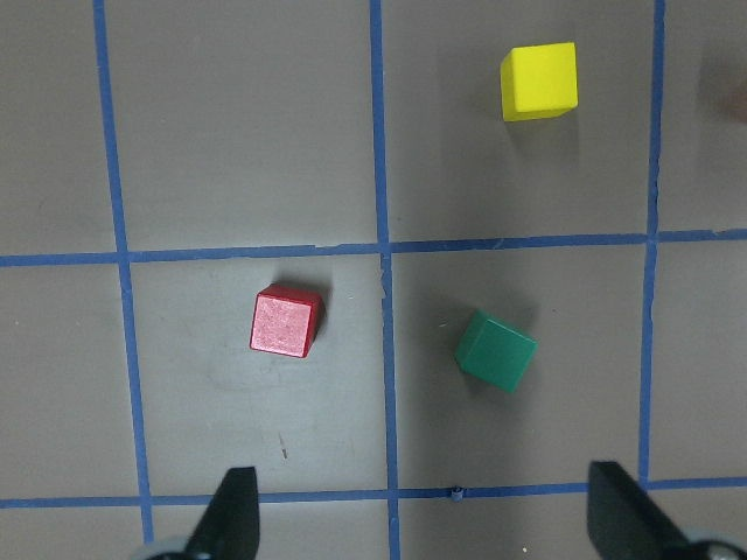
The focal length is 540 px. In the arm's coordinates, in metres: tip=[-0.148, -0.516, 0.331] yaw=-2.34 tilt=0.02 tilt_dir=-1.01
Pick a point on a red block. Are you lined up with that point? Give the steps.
Red block: pixel (286, 312)
Where the gripper would land: (391, 310)
Offset right in the picture ≈ -0.088 m
Offset up in the picture ≈ 0.007 m
Picture right, in the arm's axes = (cos(yaw), sin(yaw)) = (cos(-2.34), sin(-2.34)) = (-0.696, -0.718)
Picture up, in the arm's axes = (-sin(yaw), cos(yaw)) = (0.718, -0.696)
Move = offset right × picture right + offset up × picture up = -0.088 × (-0.696, -0.718) + 0.007 × (0.718, -0.696) = (0.066, 0.058) m
Goal = tip + move = (-0.148, -0.516) + (0.066, 0.058) = (-0.082, -0.458) m
Distance to move = √(0.066² + 0.058²) = 0.088 m
Lined up (within 0.02 m)? 0.088 ≥ 0.02, so no
